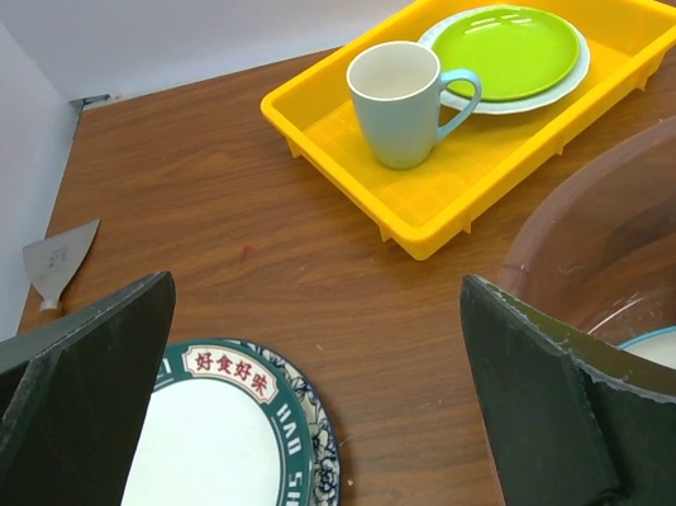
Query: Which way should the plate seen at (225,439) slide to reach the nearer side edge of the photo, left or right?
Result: Left
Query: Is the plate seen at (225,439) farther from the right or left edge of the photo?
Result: Right
